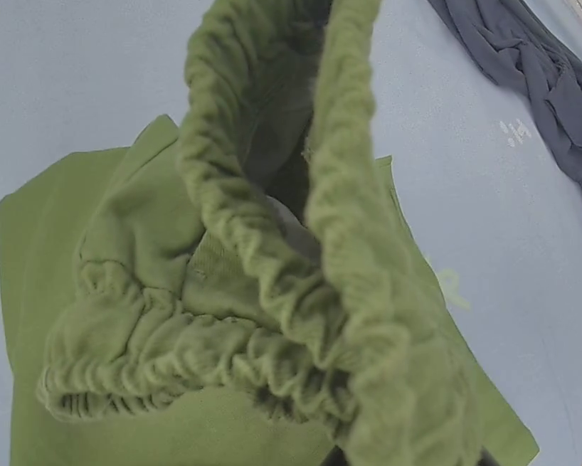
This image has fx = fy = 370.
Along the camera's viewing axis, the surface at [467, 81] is 351 millimetres out.
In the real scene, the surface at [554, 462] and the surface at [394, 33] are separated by 449 millimetres, point to point.
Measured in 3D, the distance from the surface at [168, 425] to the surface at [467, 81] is 404 millimetres.
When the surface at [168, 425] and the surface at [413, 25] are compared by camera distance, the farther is the surface at [413, 25].
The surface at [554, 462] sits 230 millimetres from the camera.
